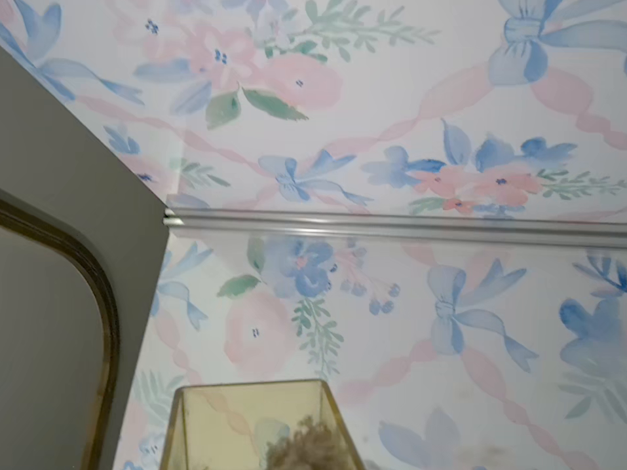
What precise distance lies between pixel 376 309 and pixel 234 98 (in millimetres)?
403

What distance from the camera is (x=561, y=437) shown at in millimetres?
661

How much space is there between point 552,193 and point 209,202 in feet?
1.870

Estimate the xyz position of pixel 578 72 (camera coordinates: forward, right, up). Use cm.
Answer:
(45.4, 24.9, 14.1)

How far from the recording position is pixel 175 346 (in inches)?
31.09

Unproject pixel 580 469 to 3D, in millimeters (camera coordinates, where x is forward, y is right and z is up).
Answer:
(645, 382, -318)

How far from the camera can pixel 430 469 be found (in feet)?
2.200

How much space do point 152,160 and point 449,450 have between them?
2.103 feet

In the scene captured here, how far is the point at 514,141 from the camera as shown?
1.848 feet

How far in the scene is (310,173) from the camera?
2.273 ft

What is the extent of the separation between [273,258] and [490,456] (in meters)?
0.463

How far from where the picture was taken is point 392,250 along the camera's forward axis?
2.593 feet

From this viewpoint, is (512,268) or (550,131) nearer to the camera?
(550,131)

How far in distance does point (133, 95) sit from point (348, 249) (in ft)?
1.388

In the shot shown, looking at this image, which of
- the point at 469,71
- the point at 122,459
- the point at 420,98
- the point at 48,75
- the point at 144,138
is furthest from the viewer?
the point at 122,459

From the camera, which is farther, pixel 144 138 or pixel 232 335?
pixel 232 335

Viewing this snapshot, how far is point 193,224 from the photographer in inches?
33.99

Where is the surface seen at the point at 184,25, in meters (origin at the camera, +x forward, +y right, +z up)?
(0.453, -0.133, 0.196)

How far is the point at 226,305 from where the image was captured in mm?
801

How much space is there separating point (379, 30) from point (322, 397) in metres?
0.388

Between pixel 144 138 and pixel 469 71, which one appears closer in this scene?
pixel 469 71

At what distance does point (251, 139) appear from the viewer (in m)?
0.627

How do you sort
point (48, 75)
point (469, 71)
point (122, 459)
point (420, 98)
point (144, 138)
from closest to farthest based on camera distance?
point (469, 71) < point (420, 98) < point (48, 75) < point (144, 138) < point (122, 459)
